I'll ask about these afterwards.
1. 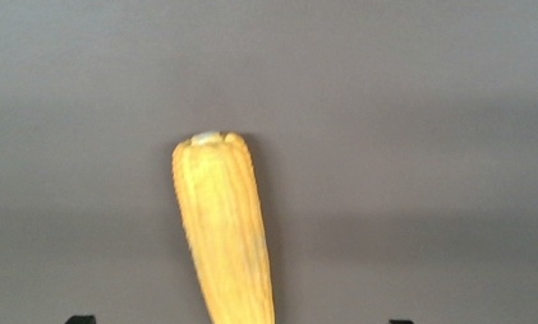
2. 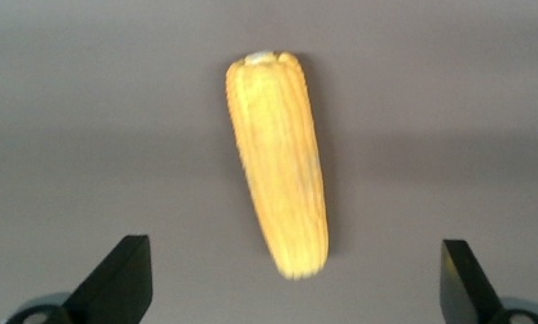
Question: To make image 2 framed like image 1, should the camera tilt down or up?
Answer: Up.

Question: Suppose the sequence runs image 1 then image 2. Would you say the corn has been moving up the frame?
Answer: Yes.

